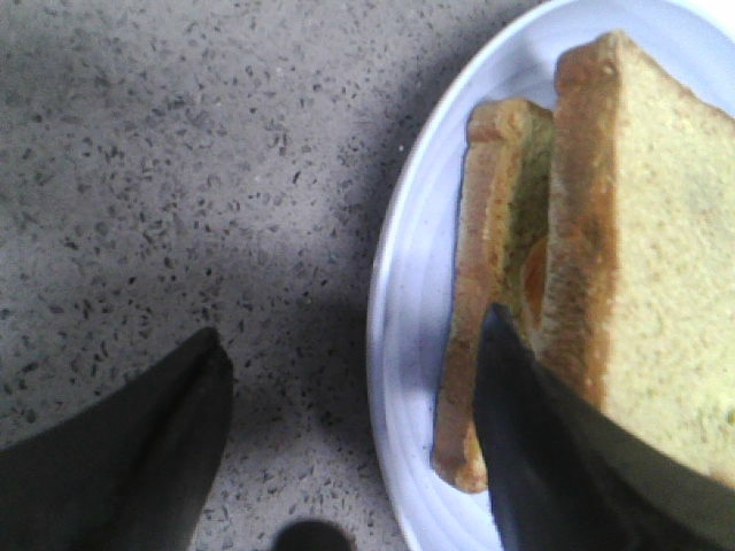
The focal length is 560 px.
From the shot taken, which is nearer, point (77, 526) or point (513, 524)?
point (77, 526)

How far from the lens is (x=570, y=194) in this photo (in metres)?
0.146

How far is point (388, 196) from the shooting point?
0.599 ft

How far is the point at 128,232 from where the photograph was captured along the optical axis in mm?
145

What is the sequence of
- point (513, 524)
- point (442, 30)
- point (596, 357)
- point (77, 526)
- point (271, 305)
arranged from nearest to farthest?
point (77, 526), point (513, 524), point (596, 357), point (271, 305), point (442, 30)

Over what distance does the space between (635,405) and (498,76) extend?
101 millimetres

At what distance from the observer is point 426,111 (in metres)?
0.190

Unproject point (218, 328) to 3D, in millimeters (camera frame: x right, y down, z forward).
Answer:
(-41, 22, 155)

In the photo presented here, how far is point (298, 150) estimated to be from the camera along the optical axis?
167 mm

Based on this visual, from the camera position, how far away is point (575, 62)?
15.5cm

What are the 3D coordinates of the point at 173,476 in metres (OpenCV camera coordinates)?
(-0.030, 0.035, 0.087)

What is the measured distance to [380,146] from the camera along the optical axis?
0.181 m

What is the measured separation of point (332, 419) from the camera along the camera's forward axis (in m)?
0.172

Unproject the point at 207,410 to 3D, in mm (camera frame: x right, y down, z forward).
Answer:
(-28, 28, 100)

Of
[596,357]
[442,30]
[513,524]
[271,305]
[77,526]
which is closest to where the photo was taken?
[77,526]

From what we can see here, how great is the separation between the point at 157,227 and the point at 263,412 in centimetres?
5.9

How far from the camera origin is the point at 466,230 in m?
0.179

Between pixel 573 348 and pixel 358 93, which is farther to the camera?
pixel 358 93

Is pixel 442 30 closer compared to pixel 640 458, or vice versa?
pixel 640 458

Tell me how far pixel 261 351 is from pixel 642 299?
10.2 centimetres

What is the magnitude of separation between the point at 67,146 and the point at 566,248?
12.7 centimetres

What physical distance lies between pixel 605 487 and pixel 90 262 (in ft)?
0.404

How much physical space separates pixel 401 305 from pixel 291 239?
0.040 metres
